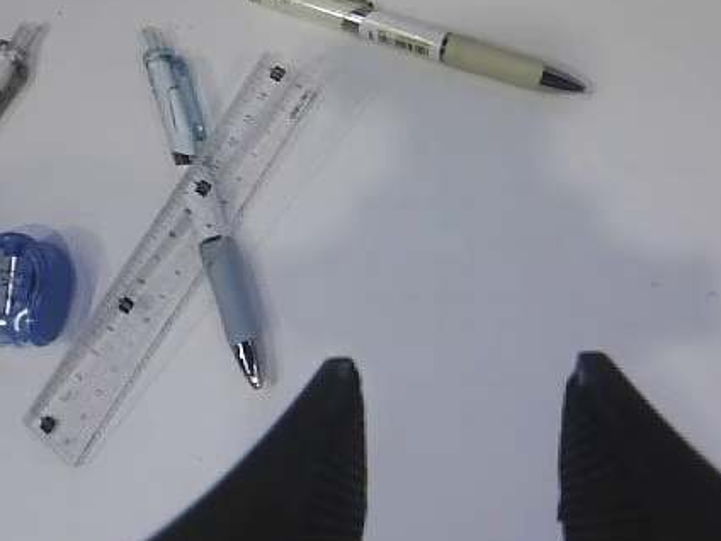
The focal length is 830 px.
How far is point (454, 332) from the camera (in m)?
0.29
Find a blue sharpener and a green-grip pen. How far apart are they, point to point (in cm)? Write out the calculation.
Blue sharpener: at (16, 288), depth ≈ 29.6 cm
Green-grip pen: at (412, 34), depth ≈ 31.4 cm
Difference in the image plane ≈ 16.7 cm
Depth difference = 31.4 − 29.6 = 1.8 cm
Total distance = √(difference in the image plane² + depth difference²) = √(16.7² + 1.8²) = 16.8 cm
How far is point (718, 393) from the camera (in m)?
0.27
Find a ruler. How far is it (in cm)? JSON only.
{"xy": [172, 264], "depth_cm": 30.6}
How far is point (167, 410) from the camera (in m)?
0.29
